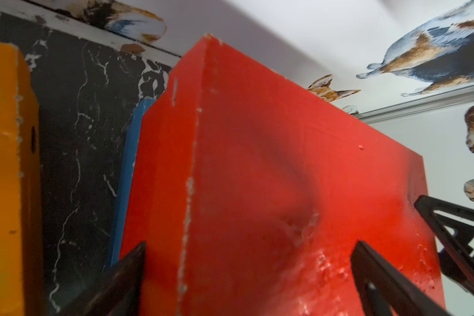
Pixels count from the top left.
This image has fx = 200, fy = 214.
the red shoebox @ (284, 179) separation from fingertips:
3.4 centimetres
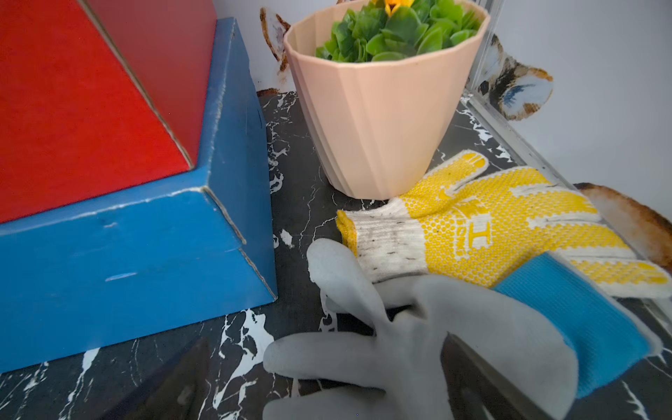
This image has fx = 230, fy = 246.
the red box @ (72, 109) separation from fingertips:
11.3 centimetres
